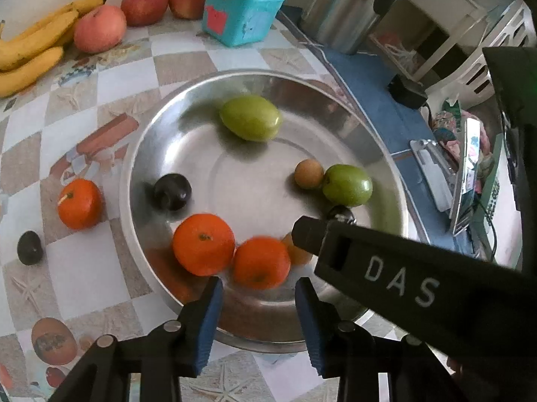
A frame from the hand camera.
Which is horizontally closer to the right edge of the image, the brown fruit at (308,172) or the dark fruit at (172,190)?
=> the brown fruit
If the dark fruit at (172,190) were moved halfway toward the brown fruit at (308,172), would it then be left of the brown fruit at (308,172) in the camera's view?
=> yes
